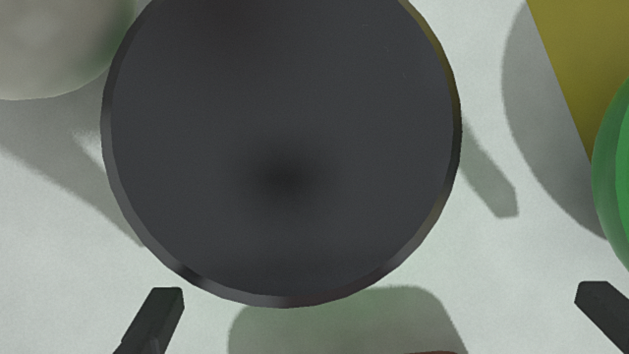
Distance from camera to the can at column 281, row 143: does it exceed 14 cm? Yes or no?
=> no
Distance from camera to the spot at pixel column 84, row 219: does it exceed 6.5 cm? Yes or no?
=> yes
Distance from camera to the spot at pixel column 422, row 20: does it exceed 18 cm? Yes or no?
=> no
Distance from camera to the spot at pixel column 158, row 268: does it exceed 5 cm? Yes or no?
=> yes
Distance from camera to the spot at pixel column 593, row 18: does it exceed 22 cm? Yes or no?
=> no
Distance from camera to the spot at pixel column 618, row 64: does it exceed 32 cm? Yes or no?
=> no
